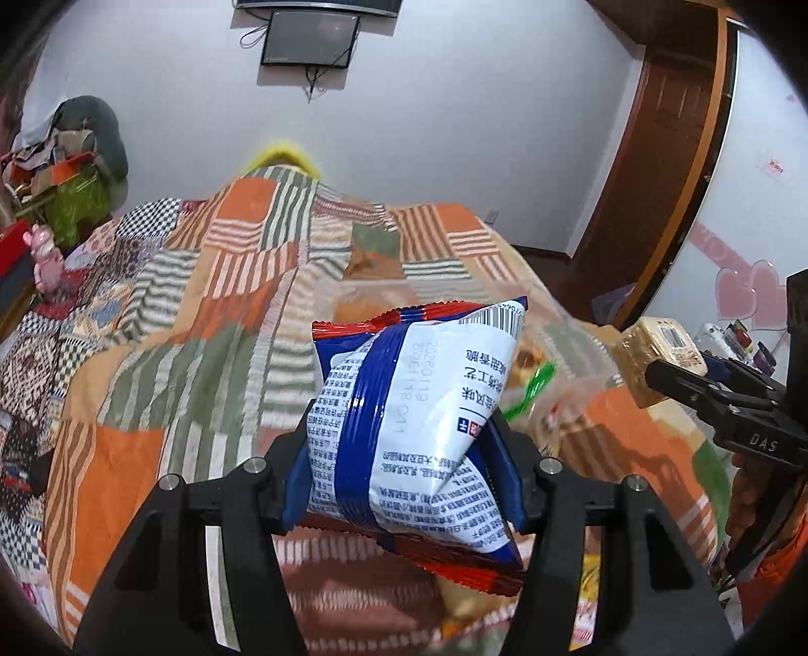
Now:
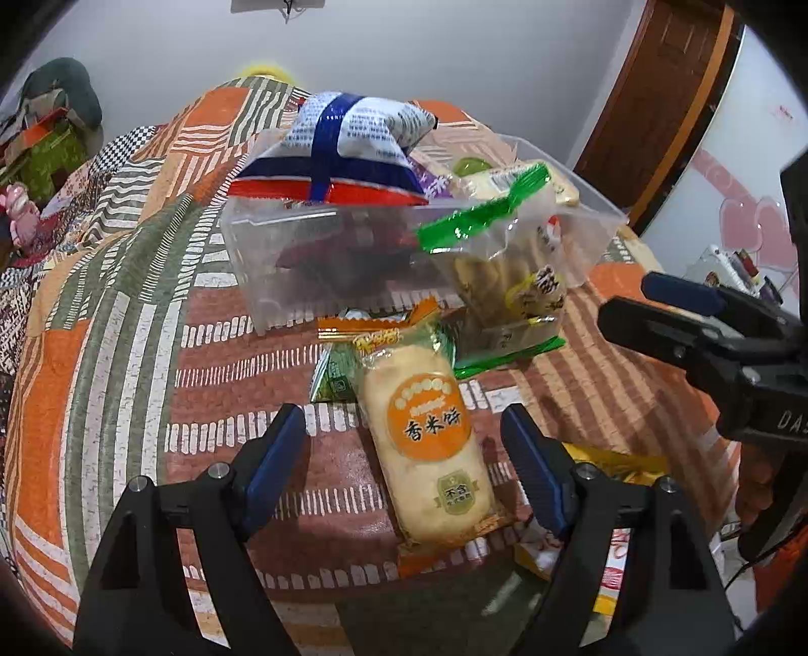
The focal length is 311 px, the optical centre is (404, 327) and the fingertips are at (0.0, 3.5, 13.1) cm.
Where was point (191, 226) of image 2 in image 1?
[246, 355]
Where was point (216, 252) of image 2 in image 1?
[276, 390]
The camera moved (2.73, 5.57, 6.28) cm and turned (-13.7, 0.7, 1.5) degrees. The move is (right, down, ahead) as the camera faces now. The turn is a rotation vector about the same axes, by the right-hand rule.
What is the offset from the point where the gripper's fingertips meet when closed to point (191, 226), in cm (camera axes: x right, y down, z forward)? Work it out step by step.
Same point in image 1: (246, 355)
Lens distortion: too large to triangulate
Depth by eye ~ 21.5 cm
Right of the camera ~ -18.8 cm
Down from the camera ~ -8.9 cm
Offset = (right, down, depth) - fingertips = (-18.8, -8.9, 21.5) - (0.0, 3.5, 13.1) = (-18.8, -12.4, 8.4) cm
Would the fingertips close on that exact spot? no
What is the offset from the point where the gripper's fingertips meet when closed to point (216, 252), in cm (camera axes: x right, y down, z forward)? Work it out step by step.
Same point in image 1: (276, 390)
Lens distortion: too large to triangulate
Depth by eye ~ 20.7 cm
Right of the camera ~ -14.8 cm
Down from the camera ~ -5.9 cm
Offset = (right, down, depth) - fingertips = (-14.8, -5.9, 20.7) - (0.0, 3.5, 13.1) = (-14.8, -9.4, 7.6) cm
Would the fingertips close on that exact spot? no
